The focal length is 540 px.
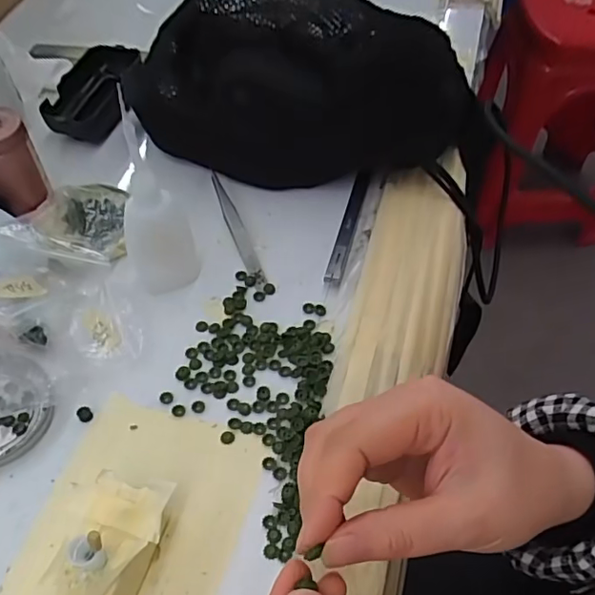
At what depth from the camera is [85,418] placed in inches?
12.48

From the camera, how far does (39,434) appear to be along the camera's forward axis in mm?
311

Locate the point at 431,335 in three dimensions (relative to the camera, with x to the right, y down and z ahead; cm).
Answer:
(8.8, 3.1, 36.5)

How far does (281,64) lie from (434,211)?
0.148 metres

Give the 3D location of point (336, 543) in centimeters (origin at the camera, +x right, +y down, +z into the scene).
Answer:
(1.4, 9.0, 18.0)

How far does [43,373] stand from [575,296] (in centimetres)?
149.9

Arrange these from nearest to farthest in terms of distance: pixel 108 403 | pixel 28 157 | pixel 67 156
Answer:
pixel 108 403 < pixel 28 157 < pixel 67 156

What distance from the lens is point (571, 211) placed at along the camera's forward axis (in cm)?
152.2

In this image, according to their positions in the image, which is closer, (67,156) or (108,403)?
(108,403)

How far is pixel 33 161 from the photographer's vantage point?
427 millimetres

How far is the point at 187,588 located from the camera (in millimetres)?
249

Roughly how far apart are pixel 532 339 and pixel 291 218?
49.45 inches

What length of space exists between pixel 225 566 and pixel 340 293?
0.664 feet

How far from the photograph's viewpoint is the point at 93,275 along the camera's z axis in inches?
15.51

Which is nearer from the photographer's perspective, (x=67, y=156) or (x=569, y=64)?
(x=67, y=156)

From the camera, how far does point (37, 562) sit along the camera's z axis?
0.257 m

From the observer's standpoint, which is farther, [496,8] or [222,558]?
[496,8]

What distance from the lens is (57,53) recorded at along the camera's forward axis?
57.2 centimetres

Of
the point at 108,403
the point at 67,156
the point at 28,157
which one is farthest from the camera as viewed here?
the point at 67,156

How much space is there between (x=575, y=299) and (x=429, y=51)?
1.300 meters

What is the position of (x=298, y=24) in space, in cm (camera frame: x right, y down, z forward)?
(-0.1, -17.3, 42.8)

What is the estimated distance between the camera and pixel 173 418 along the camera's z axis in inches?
12.57

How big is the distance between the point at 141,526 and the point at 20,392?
14.1 centimetres
